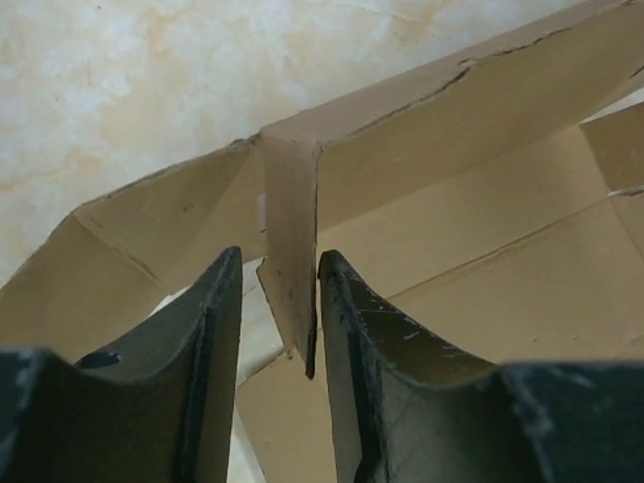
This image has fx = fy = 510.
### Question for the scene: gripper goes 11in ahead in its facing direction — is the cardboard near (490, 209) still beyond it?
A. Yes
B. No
B.

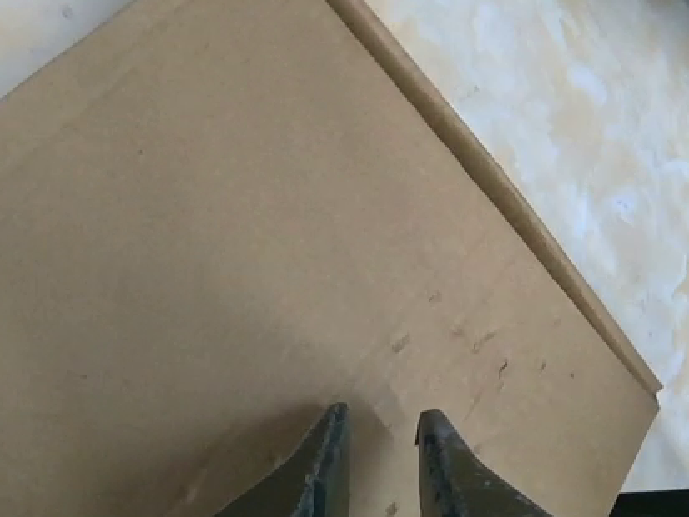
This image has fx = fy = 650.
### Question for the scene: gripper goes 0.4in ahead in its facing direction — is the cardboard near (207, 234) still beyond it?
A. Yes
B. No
A.

